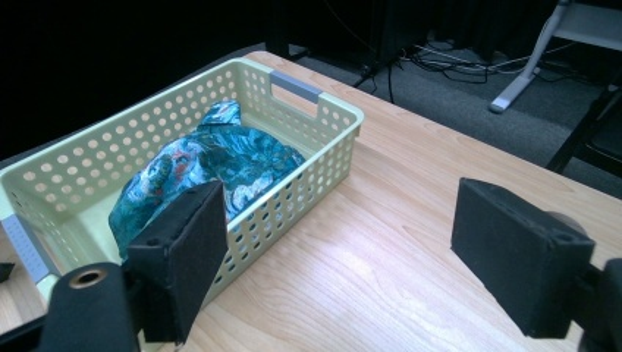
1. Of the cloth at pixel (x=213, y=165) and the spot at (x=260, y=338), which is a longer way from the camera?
The cloth at pixel (x=213, y=165).
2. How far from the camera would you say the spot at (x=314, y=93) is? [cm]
About 35.8 cm.
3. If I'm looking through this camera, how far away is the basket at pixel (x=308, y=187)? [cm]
About 31.2 cm.
